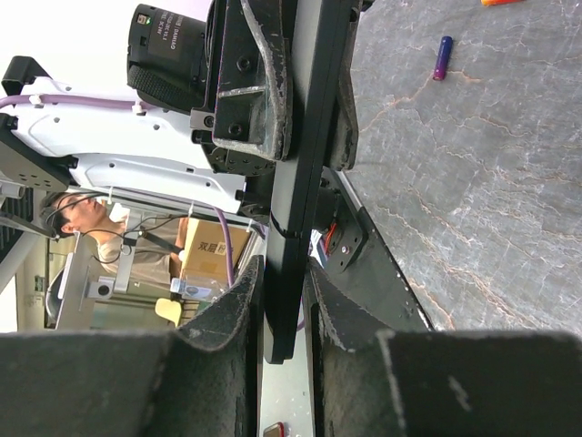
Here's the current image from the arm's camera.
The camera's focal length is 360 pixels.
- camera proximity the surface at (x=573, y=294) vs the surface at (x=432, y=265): the surface at (x=573, y=294)
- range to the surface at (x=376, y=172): 44.5cm
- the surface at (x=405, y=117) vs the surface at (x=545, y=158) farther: the surface at (x=405, y=117)
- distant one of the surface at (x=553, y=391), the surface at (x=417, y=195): the surface at (x=417, y=195)
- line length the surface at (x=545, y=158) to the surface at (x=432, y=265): 12.5cm
